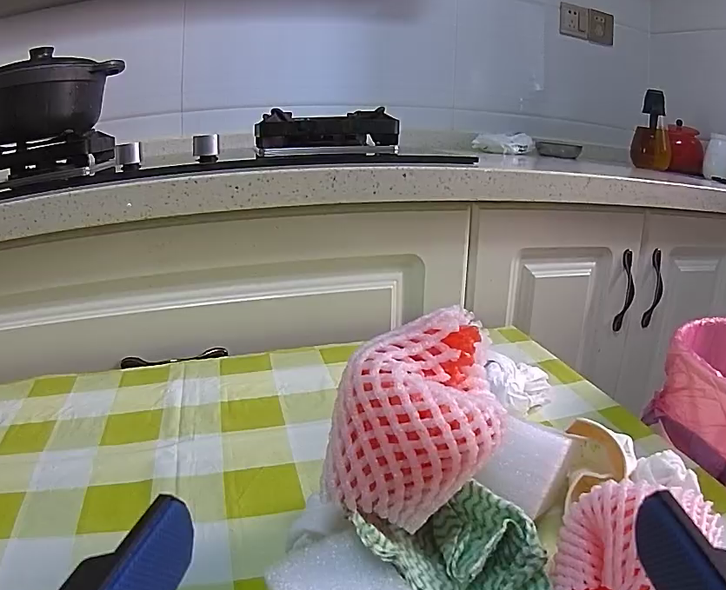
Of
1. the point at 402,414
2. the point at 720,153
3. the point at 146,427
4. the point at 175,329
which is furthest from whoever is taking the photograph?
the point at 720,153

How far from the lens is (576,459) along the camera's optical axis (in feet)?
0.992

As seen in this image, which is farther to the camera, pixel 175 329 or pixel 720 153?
pixel 720 153

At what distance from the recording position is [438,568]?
0.234 m

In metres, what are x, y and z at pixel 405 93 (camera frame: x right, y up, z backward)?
(0.088, 0.457, -1.153)

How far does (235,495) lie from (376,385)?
0.196 meters

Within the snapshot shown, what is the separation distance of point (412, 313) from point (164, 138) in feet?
2.333

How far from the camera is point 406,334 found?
0.255m

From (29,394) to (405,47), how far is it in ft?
3.321

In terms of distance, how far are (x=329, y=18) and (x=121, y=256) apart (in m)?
0.775

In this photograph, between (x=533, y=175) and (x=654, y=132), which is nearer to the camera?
(x=533, y=175)

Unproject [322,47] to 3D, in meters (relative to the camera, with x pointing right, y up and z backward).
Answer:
(-0.097, 0.538, -1.077)

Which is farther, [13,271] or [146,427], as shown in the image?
[13,271]

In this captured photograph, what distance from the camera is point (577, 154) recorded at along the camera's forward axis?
3.839ft

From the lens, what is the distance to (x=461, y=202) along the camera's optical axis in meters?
0.640

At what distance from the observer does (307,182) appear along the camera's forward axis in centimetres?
56.1

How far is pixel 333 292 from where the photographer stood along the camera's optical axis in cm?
63.5

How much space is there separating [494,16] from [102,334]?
1097 mm

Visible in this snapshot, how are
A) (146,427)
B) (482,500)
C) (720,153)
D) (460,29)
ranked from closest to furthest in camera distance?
(482,500) → (146,427) → (720,153) → (460,29)

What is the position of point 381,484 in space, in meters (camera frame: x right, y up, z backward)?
(0.007, -0.082, -0.223)

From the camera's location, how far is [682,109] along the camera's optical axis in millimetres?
1175

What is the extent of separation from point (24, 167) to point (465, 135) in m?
0.927

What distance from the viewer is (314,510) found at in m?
0.270
